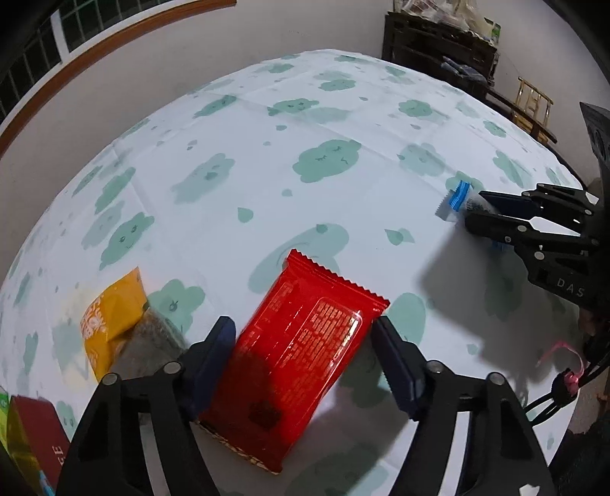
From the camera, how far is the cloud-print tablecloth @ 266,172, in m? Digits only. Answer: 0.183
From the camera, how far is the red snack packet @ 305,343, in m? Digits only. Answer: 0.107
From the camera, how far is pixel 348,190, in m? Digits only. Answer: 0.170
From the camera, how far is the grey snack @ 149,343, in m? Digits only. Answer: 0.095
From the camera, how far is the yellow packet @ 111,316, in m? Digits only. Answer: 0.099
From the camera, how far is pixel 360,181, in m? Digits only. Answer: 0.174
